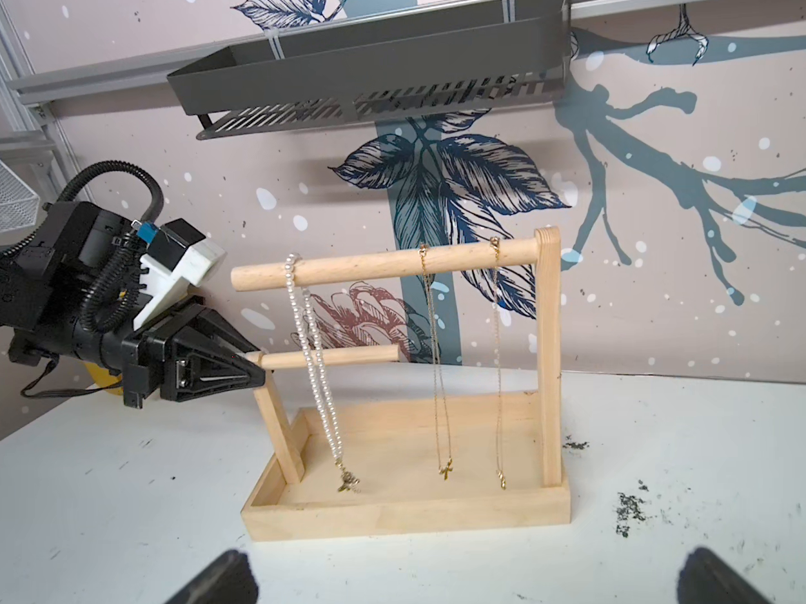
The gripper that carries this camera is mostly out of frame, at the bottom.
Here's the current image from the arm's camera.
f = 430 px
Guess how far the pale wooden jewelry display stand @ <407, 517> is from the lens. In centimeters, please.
39.9 centimetres.
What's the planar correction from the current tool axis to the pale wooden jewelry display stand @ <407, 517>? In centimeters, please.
Left 5.6 centimetres / down 23.8 centimetres.
